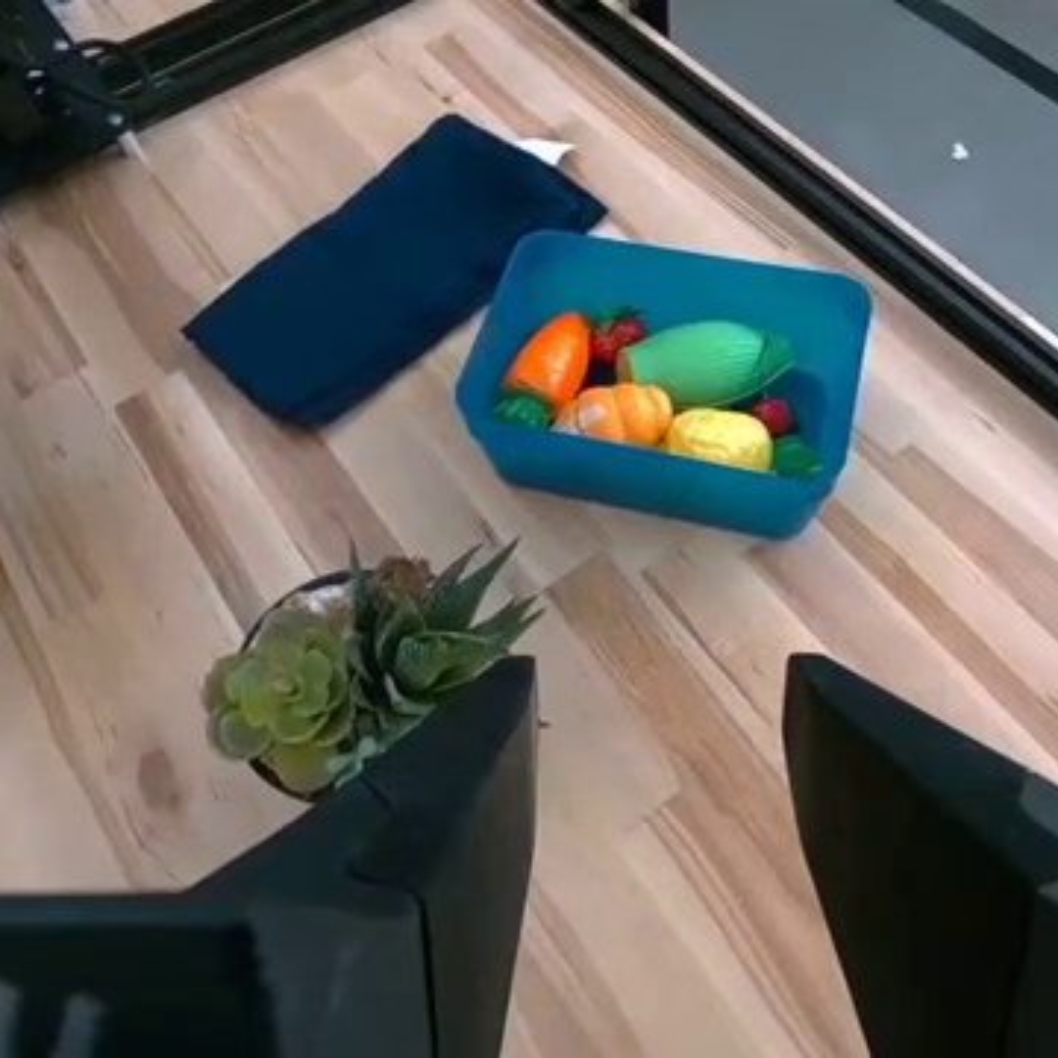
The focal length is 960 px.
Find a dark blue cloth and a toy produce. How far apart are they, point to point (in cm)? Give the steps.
Dark blue cloth: pixel (377, 280), depth ≈ 57.3 cm
Toy produce: pixel (618, 412), depth ≈ 46.4 cm
Gap in the image plane ≈ 16.9 cm
Depth gap = 57.3 - 46.4 = 10.9 cm
Total distance = √(gap in the image plane² + depth gap²) = √(16.9² + 10.9²) = 20.1 cm
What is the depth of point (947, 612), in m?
0.459
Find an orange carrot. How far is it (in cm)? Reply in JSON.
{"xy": [553, 357], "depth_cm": 50.5}
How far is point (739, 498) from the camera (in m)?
0.452
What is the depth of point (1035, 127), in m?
1.891
